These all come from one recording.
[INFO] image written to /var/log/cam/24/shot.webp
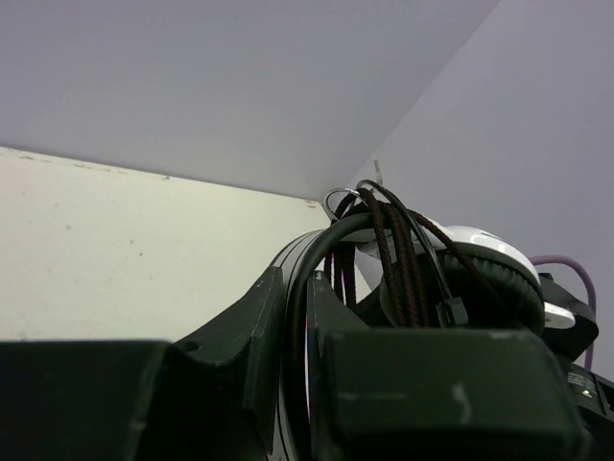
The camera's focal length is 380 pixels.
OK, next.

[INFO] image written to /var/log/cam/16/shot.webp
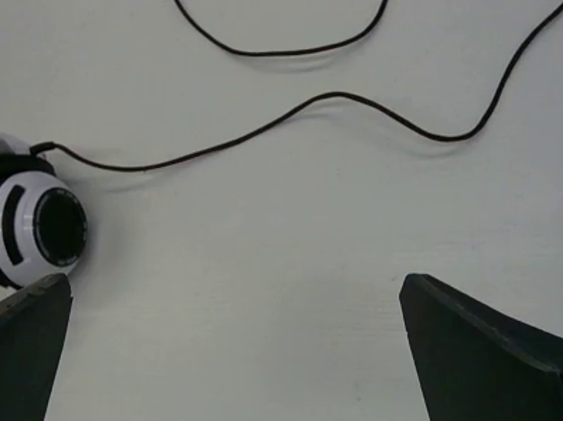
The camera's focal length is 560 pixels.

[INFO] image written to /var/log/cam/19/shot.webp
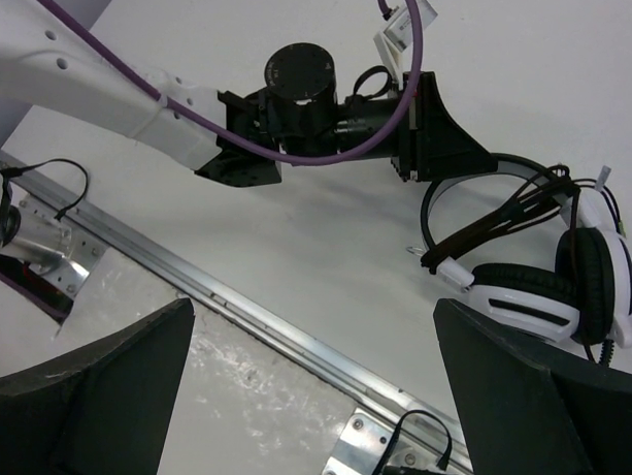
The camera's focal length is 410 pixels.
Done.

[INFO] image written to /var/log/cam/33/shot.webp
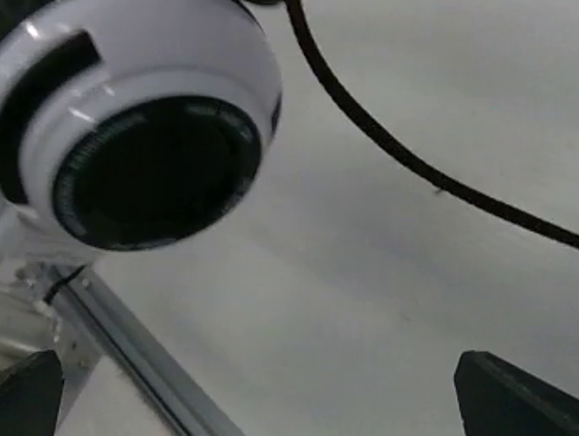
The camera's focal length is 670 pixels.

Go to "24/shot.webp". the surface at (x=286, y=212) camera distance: 0.933 m
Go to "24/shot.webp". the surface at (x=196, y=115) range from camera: 0.688 m
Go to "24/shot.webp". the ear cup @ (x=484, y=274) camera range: 0.208 m
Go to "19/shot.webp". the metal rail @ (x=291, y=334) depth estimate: 0.479 m
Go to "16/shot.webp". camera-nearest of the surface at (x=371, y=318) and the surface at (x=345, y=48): the surface at (x=371, y=318)
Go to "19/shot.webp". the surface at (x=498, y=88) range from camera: 0.514 m
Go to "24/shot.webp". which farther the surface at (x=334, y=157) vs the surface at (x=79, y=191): the surface at (x=334, y=157)
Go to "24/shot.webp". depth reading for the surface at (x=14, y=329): 0.426 m
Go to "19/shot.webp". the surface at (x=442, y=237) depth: 0.473 m
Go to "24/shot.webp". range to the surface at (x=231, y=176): 0.849 m
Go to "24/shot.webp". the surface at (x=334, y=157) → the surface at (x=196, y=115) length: 0.374 m
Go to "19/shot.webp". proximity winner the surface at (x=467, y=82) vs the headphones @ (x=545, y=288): the headphones @ (x=545, y=288)
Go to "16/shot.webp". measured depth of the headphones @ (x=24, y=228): 0.409 m
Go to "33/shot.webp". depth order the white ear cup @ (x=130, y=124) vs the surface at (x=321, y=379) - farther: the surface at (x=321, y=379)
